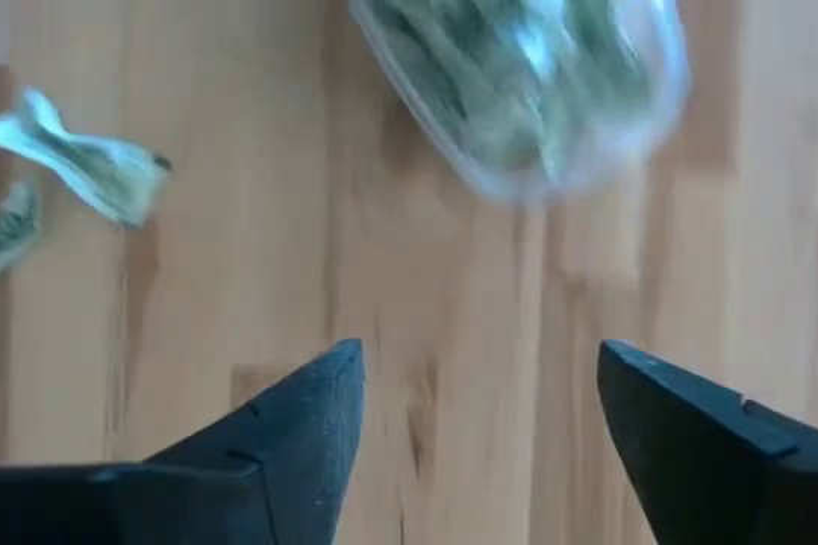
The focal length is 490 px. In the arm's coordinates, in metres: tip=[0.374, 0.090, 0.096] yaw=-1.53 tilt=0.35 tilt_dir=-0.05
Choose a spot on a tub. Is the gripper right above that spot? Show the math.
Tub: pixel (532, 76)
Going straight down, the gripper lands at: (455, 315)
Offset right in the image ≈ 0.021 m
Offset up in the image ≈ 0.084 m
Image right, in the arm's axes = (cos(yaw), sin(yaw)) = (cos(-1.53), sin(-1.53)) = (0.041, -0.999)
Image up, in the arm's axes = (-sin(yaw), cos(yaw)) = (0.999, 0.041)
Move = offset right * image right + offset up * image up = 0.021 * (0.041, -0.999) + 0.084 * (0.999, 0.041) = (0.085, -0.018) m
Target = tip + move = (0.374, 0.090) + (0.085, -0.018) = (0.459, 0.072) m
Distance to move = sqrt(0.085^2 + (-0.018)^2) = 0.087 m
Lined up (within 0.02 m)? 0.087 >= 0.02, so no
